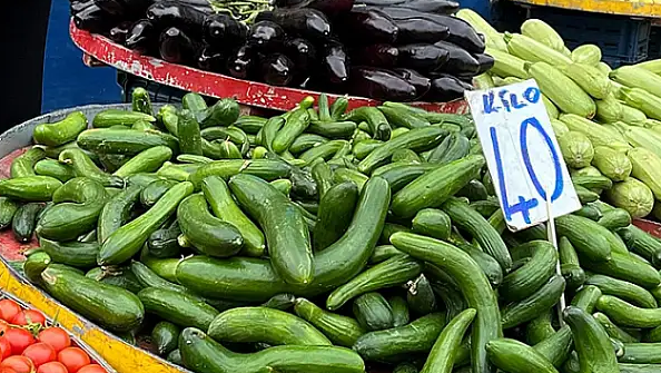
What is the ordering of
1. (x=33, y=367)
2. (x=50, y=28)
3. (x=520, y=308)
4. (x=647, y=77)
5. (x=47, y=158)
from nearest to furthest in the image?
(x=33, y=367)
(x=520, y=308)
(x=47, y=158)
(x=647, y=77)
(x=50, y=28)

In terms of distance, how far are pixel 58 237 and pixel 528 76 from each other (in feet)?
7.06

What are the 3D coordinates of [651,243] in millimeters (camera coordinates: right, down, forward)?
(865, 153, 2558)

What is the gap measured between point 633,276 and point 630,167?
1.00 meters

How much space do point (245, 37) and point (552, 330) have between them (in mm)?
1585

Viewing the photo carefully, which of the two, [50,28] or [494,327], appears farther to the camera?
[50,28]

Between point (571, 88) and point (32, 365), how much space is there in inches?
96.9

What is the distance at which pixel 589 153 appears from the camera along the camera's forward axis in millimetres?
3170

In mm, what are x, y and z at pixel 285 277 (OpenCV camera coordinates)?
(-89, 181, 1931)

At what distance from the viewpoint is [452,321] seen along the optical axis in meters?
1.92

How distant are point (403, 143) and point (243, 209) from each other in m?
0.57

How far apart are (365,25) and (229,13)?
47 centimetres

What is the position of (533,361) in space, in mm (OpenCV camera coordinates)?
(385, 331, 1820)

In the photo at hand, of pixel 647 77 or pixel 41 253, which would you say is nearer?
pixel 41 253

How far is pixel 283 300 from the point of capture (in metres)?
1.99

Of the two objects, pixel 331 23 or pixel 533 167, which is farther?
pixel 331 23

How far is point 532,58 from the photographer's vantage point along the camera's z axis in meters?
3.92

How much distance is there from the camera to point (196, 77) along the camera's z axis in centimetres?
317

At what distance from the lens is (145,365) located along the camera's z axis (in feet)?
6.21

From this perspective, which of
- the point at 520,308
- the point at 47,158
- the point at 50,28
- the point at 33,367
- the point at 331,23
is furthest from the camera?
the point at 50,28

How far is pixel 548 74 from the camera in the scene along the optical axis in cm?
362

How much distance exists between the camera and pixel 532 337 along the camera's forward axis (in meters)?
2.05

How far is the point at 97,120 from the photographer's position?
9.27 feet
